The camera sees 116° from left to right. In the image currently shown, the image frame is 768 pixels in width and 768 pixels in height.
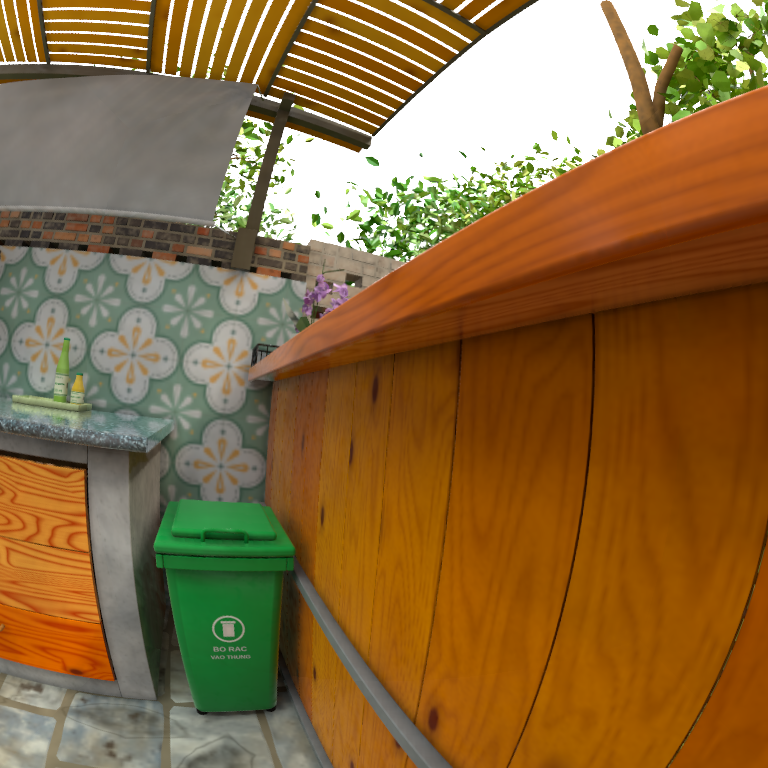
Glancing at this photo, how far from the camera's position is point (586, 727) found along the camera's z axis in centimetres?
16.8

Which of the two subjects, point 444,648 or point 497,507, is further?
point 444,648

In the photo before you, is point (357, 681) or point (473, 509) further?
point (357, 681)

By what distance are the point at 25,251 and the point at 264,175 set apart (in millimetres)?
1130

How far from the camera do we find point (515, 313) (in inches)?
10.80

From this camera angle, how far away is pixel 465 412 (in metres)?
0.368

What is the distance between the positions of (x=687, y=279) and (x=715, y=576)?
16.7 centimetres

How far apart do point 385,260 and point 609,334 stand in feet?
5.547

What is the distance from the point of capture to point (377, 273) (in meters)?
1.783

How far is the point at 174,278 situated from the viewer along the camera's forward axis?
4.251ft

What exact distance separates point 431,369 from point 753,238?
0.354m

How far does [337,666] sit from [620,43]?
300.8 cm

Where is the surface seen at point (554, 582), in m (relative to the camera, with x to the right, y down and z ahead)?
(0.129, 0.150, 0.238)

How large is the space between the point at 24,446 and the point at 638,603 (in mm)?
1099

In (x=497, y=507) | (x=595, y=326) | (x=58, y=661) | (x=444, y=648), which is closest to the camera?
(x=595, y=326)

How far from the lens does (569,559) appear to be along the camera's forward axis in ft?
0.759

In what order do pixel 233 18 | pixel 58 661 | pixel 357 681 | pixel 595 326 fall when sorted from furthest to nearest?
pixel 233 18, pixel 58 661, pixel 357 681, pixel 595 326

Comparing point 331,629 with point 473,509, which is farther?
point 331,629

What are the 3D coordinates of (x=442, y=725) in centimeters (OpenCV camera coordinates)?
(6.7, 39.3, 30.6)

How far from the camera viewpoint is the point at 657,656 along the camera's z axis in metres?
0.147

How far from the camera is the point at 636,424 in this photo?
0.203 meters

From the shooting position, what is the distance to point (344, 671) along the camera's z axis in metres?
0.564

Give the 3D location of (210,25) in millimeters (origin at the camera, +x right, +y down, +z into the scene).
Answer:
(-732, -1512, 957)
